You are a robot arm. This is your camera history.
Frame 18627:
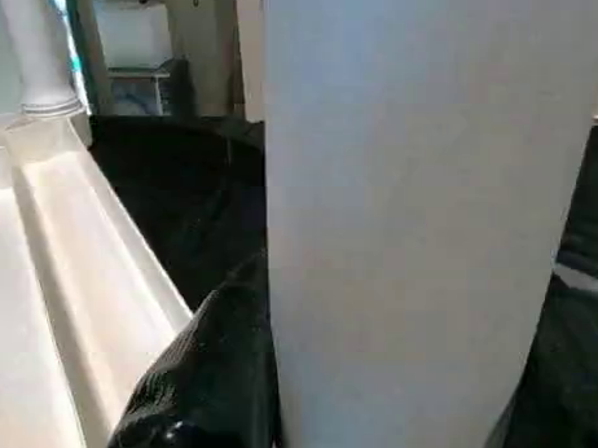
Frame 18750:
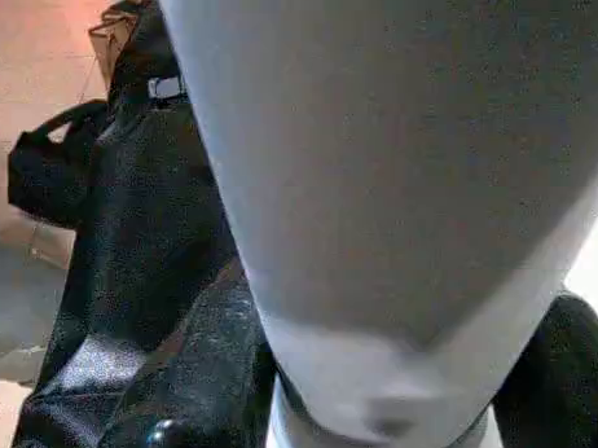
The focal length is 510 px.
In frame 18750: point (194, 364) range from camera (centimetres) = 7
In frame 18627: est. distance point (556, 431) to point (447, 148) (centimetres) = 4
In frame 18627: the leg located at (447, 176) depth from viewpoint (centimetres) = 5
